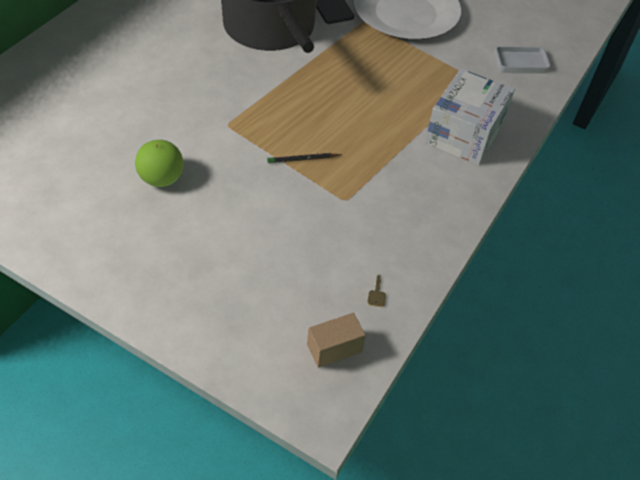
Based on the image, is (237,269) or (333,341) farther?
(237,269)

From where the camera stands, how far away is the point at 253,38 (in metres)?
1.53

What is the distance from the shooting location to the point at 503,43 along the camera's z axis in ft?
5.29

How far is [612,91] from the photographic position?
2642 mm

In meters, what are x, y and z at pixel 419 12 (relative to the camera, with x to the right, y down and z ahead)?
(0.216, -0.495, 1.654)

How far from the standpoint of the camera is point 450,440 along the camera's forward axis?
182.0cm

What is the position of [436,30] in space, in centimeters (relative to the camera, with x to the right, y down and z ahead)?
(24.5, -44.1, 160.2)

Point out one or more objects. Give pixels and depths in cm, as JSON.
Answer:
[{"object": "key", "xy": [377, 295], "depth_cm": 119.7}, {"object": "box", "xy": [335, 339], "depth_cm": 108.9}]

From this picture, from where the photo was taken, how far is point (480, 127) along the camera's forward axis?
132.4cm

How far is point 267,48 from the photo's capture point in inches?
60.93

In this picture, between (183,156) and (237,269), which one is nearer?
(237,269)

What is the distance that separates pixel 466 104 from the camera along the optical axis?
135.8 centimetres

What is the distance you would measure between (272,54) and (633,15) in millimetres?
1194

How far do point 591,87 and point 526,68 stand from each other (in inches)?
37.72

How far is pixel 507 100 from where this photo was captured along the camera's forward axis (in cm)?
137.1

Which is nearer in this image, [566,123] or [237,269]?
[237,269]

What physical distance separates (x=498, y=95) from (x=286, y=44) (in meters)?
0.45

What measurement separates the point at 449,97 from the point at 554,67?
342mm
